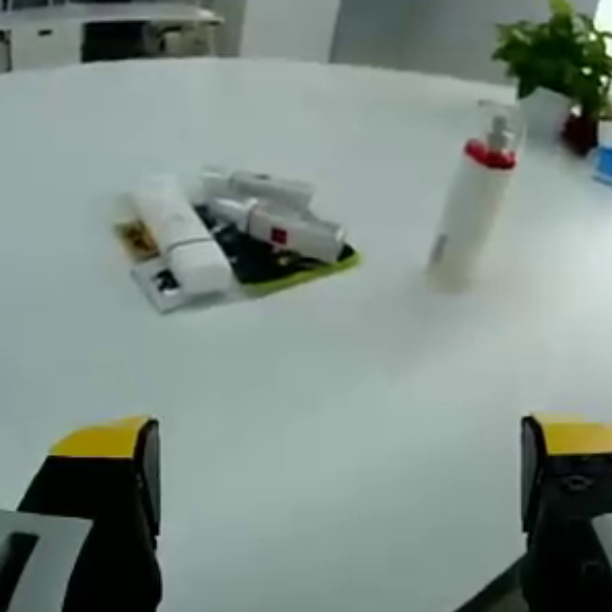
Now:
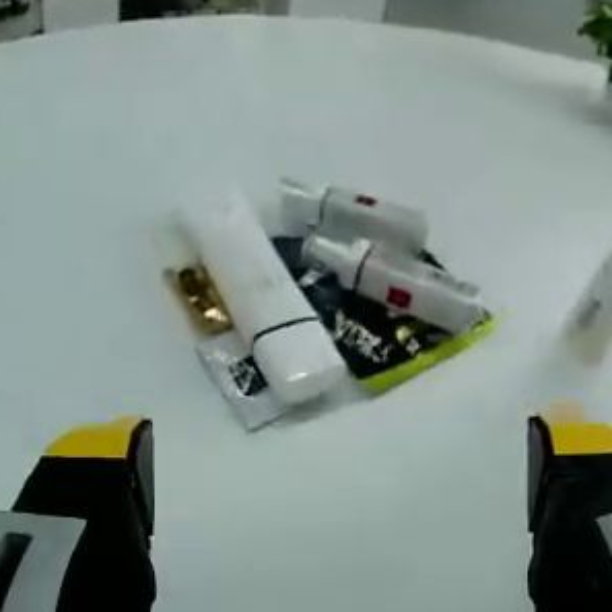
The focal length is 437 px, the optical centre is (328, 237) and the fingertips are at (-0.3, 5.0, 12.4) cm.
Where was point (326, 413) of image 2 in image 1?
[222, 304]
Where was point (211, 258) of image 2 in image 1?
[146, 213]
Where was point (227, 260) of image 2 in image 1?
[155, 212]
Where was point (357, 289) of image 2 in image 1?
[249, 232]
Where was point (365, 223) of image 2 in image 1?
[262, 192]
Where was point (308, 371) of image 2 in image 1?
[204, 270]
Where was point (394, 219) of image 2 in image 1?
[286, 188]
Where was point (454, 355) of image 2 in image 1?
[325, 276]
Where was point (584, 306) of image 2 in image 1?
[435, 243]
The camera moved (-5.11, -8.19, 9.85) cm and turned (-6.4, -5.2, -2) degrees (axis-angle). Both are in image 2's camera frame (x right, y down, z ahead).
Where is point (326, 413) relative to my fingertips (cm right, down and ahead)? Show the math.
In image 1: (222, 304)
Lens distortion: small
With the camera's turn undone = (222, 304) rotated by (6.4, 5.2, 2) degrees = (263, 251)
Disparity in y = 251 - 413 = -162 px
Pixels from centre = 251 - 237 = 14 px
Depth = (focal length · move down - pixels from centre · move ahead) / disparity = (437 · (-8.19) - 14 · 9.85) / (-162) = (-3579.03 - 137.9) / (-162) = -3716.93 / (-162) = 22.9 cm
Right of the camera ≈ -0.1 cm
Down from the camera ≈ 9.8 cm
From the fingertips = (right, down, depth) - fingertips = (-0.1, 9.8, 22.9) - (-0.3, 5.0, 12.4) = (0.2, 4.8, 10.5) cm
Between the fingers? no
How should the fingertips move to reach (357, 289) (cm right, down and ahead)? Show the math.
In image 1: (249, 232)
Lens distortion: small
With the camera's turn undone = (249, 232) rotated by (6.4, 5.2, 2) degrees = (290, 181)
Disparity in y = 181 - 289 = -108 px
Pixels from centre = 181 - 237 = -56 px
Depth = (focal length · move down - pixels from centre · move ahead) / disparity = (437 · (-8.19) - (-56) · 9.85) / (-108) = (-3579.03 - (-551.6)) / (-108) = -3027.43 / (-108) = 28.0 cm
Right of the camera = (x - centre x) · depth / focal length = (357 - 328) · 28.0 / 437 = 1.9 cm
Down from the camera = (y - centre y) · depth / focal length = (289 - 237) · 28.0 / 437 = 3.3 cm
From the fingertips = (right, down, depth) - fingertips = (1.9, 3.3, 28.0) - (-0.3, 5.0, 12.4) = (2.2, -1.7, 15.6) cm
Between the fingers? no
